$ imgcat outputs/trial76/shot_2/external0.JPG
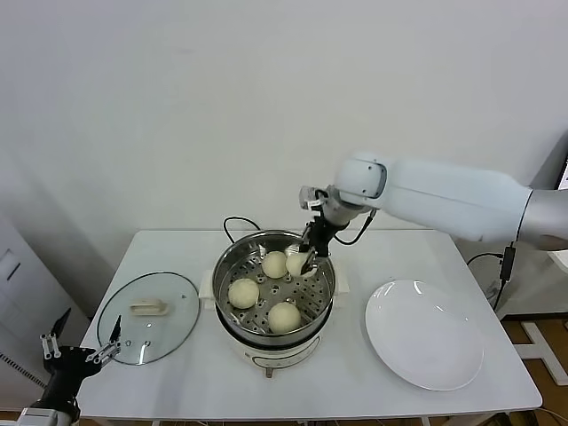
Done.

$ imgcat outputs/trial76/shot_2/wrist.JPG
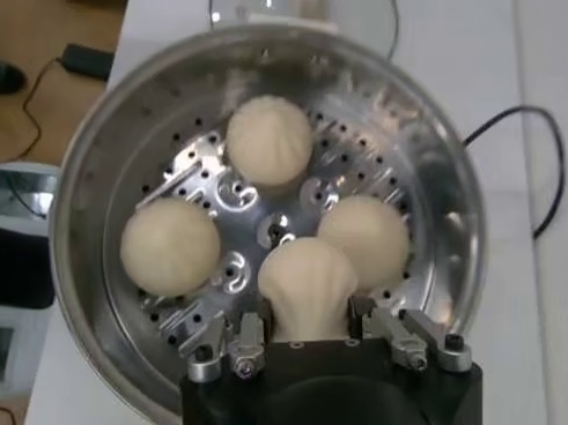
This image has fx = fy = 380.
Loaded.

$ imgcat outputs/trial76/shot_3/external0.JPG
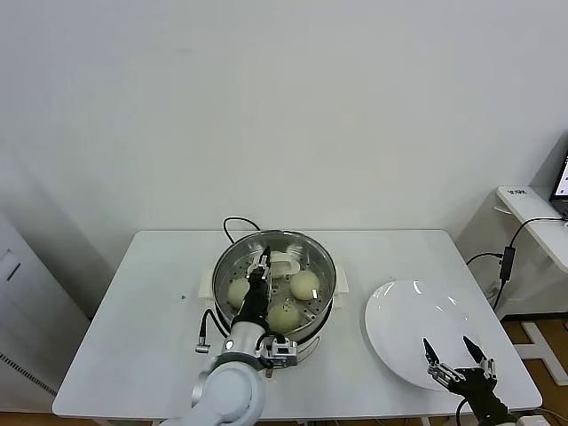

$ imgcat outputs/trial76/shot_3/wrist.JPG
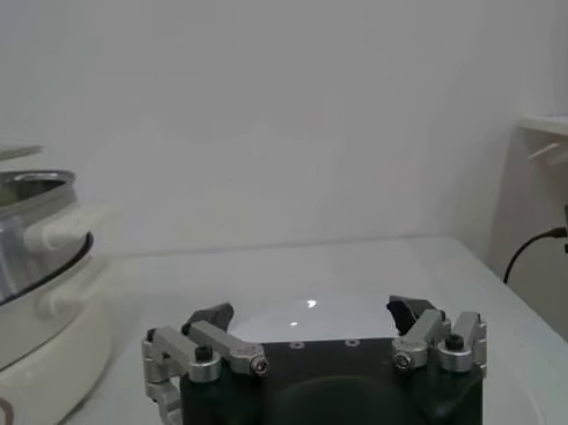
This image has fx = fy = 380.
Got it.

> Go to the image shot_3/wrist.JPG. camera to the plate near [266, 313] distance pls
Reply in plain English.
The distance from the camera to the plate near [266, 313] comes out to 20.0 in.
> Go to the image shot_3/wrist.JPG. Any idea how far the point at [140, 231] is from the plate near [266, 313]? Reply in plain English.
The direct distance between the point at [140, 231] and the plate near [266, 313] works out to 15.0 in.
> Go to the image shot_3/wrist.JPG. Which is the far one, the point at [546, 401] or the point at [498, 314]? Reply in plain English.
Of the pair the point at [546, 401] and the point at [498, 314], the one farther out is the point at [498, 314].
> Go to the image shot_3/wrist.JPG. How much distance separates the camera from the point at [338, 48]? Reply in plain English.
The distance between the lens and the point at [338, 48] is 25.7 in.
